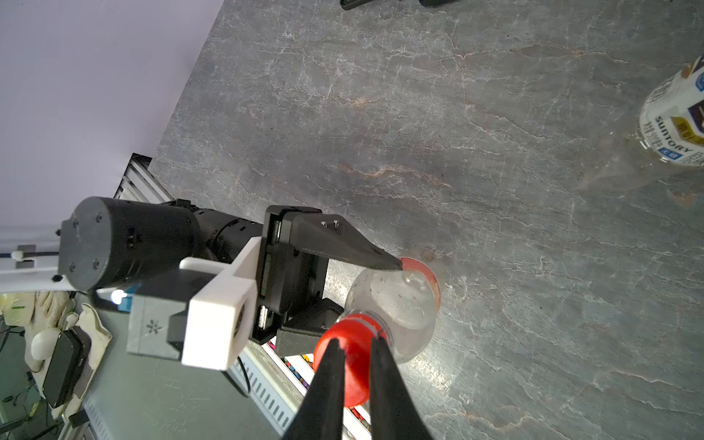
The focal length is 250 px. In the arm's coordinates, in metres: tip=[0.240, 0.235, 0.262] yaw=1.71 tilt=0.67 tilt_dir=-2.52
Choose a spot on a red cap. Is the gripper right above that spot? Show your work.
Red cap: at (355, 365)
Spot straight below the gripper: (356, 353)
Gap right in the picture ≈ 0.000 m
Gap up in the picture ≈ -0.003 m
Picture right, in the arm's axes = (cos(yaw), sin(yaw)) = (cos(1.71), sin(1.71)) = (-0.139, 0.990)
Picture up, in the arm's axes = (-sin(yaw), cos(yaw)) = (-0.990, -0.139)
Move = gap right × picture right + gap up × picture up = 0.000 × (-0.139, 0.990) + (-0.003) × (-0.990, -0.139) = (0.003, 0.000) m
Target = tip + move = (0.240, 0.235) + (0.003, 0.000) = (0.243, 0.235) m
Distance to move = √(0.003² + 0.000²) = 0.003 m
Lined up (within 0.02 m)? 0.003 < 0.02, so yes
